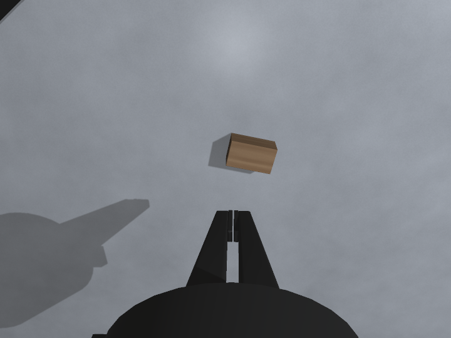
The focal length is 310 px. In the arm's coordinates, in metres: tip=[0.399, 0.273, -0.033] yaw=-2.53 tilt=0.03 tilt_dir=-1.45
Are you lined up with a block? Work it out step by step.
Block: pixel (250, 153)
Where the gripper would land: (232, 162)
Gap right in the picture ≈ 0.013 m
Gap up in the picture ≈ 0.007 m
Picture right, in the arm's axes = (cos(yaw), sin(yaw)) = (cos(-2.53), sin(-2.53)) = (-0.819, -0.574)
Picture up, in the arm's axes = (-sin(yaw), cos(yaw)) = (0.574, -0.819)
Move = gap right × picture right + gap up × picture up = 0.013 × (-0.819, -0.574) + 0.007 × (0.574, -0.819) = (-0.007, -0.013) m
Goal = tip + move = (0.399, 0.273) + (-0.007, -0.013) = (0.392, 0.260) m
Length of the move = √((-0.007)² + (-0.013)²) = 0.015 m
Lined up (within 0.02 m)? 0.015 < 0.02, so yes
